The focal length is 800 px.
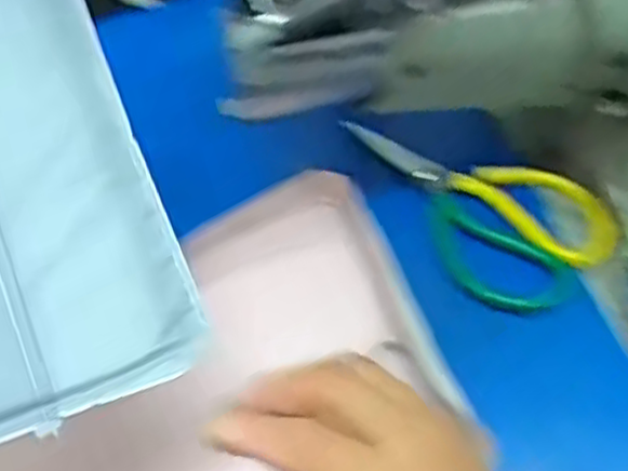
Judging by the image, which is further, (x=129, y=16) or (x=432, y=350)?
(x=129, y=16)

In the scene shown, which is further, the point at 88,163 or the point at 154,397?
the point at 154,397

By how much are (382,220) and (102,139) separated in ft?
0.777

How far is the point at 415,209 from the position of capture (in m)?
0.555

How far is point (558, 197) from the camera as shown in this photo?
54.7 cm

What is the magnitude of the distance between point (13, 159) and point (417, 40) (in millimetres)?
226

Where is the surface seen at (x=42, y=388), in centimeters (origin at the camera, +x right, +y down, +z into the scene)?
(-11.0, 6.2, 32.1)

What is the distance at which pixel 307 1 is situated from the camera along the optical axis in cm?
42.3

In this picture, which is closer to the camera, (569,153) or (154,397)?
(154,397)

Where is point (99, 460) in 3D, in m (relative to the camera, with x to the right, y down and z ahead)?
(-0.122, 0.129, 0.455)

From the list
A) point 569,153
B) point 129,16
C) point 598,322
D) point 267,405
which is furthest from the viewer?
point 129,16

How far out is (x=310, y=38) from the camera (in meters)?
0.437

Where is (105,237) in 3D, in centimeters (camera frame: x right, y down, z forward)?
(-9.4, 0.1, 35.8)

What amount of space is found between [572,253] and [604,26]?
5.78 inches

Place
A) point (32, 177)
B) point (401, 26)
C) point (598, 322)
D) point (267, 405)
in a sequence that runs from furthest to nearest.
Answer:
point (598, 322) → point (401, 26) → point (32, 177) → point (267, 405)

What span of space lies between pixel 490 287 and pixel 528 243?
42 mm

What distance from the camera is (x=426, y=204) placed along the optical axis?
1.825 feet

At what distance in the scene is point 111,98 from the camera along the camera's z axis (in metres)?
0.385

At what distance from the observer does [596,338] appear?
487mm

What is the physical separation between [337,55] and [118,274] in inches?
7.06

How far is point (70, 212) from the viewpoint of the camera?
35.6 centimetres

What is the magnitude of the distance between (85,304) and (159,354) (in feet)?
0.127

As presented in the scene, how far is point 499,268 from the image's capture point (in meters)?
0.522
